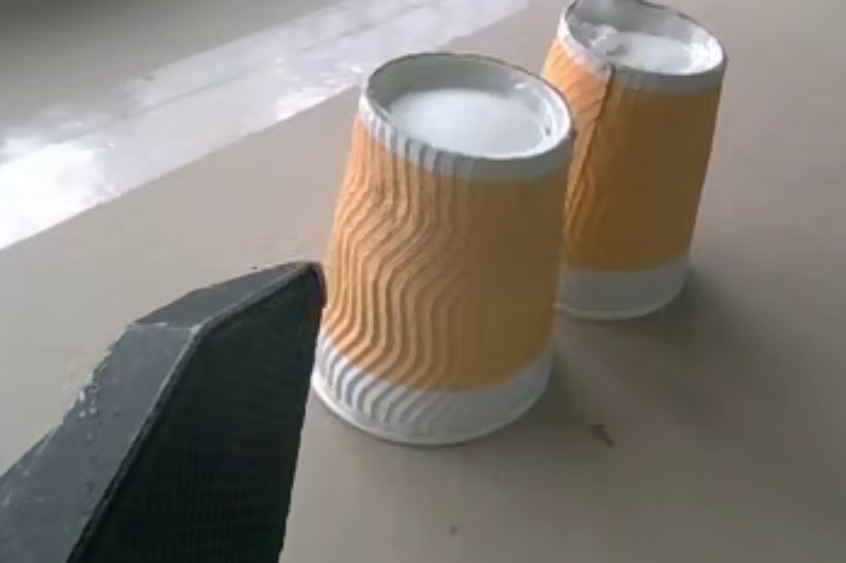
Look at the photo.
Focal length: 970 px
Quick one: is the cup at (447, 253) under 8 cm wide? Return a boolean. true
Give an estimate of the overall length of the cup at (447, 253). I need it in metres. I'd say 0.100 m.
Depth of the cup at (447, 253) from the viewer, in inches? Its depth is about 8.9 in.
